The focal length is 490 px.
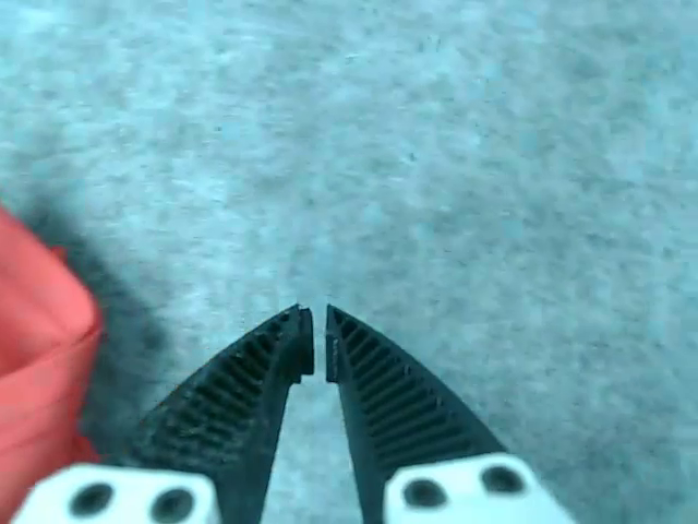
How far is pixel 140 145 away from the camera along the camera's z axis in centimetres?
15.0

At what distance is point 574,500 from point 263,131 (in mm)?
146

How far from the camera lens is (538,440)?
0.492 feet

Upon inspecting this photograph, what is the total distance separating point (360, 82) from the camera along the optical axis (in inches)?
5.92

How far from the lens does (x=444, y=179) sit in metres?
0.151

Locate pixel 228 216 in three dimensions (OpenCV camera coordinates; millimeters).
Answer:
(-35, -12, 150)

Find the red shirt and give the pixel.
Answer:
(38, 360)

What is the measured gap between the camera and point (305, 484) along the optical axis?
0.148 m

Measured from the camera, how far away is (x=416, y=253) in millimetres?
150

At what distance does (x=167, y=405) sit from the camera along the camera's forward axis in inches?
3.66

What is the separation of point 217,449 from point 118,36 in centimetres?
12.7

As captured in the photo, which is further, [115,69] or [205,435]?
[115,69]

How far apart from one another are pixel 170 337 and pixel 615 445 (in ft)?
0.455

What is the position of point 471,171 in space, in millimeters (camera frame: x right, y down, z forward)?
(39, -25, 151)

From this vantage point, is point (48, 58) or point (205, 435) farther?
point (48, 58)

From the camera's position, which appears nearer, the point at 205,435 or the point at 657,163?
the point at 205,435

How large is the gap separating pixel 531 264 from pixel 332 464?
85 mm

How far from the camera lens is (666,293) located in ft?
0.500
